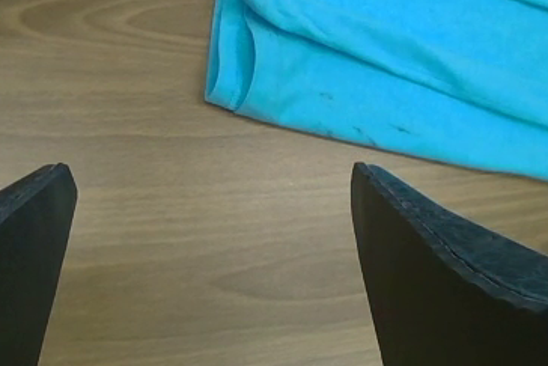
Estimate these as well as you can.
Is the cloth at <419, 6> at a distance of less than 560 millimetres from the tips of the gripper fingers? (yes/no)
yes
